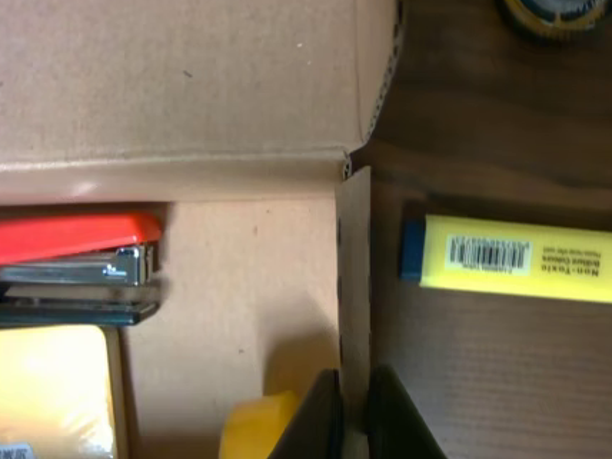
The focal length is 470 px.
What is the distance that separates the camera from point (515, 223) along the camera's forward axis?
16.9 cm

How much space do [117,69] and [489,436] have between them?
0.17 m

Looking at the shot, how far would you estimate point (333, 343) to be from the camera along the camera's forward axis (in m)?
0.17

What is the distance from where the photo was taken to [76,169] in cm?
9.1

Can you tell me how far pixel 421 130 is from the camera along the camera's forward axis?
6.77 inches

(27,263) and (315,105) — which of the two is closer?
(315,105)

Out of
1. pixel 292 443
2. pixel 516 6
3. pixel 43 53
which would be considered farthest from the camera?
pixel 516 6

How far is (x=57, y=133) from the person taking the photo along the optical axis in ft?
0.29

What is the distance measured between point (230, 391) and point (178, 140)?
0.12 metres

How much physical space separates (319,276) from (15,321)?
0.11 meters

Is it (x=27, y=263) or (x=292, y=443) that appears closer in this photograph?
(x=292, y=443)

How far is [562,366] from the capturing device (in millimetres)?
169

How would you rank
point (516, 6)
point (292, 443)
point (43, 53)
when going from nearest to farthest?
point (292, 443) < point (43, 53) < point (516, 6)

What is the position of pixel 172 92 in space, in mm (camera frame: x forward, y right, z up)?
(85, -23, 24)

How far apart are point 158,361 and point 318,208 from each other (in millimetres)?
84

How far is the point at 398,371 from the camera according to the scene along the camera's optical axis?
17.6 centimetres

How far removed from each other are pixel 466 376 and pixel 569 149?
9.5 centimetres

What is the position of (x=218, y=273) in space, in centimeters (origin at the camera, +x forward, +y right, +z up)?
(17.9, -3.3, -1.7)

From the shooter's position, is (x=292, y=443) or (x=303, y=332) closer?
(x=292, y=443)

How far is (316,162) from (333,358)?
0.11 meters

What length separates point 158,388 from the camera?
0.18 meters

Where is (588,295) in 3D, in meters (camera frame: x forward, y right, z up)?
(0.153, 0.099, -0.023)

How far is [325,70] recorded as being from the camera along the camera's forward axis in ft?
0.27
